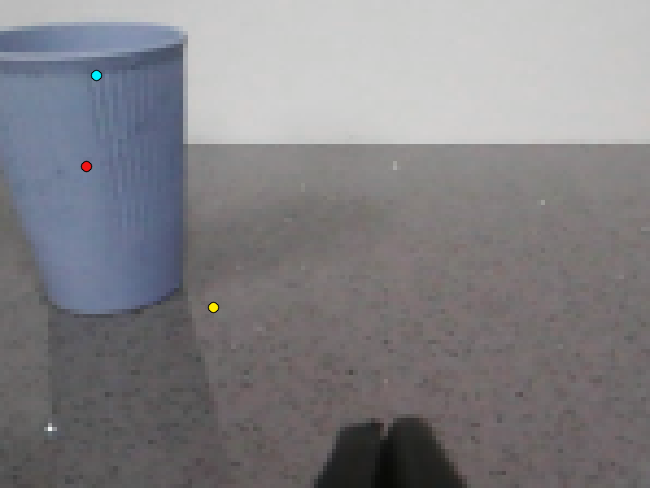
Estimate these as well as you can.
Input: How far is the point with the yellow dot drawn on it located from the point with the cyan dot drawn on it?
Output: about 10.8 centimetres
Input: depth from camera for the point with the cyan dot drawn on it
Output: about 28.8 centimetres
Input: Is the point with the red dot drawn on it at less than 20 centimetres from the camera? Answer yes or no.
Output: no
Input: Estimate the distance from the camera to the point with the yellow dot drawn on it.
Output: about 34.4 centimetres
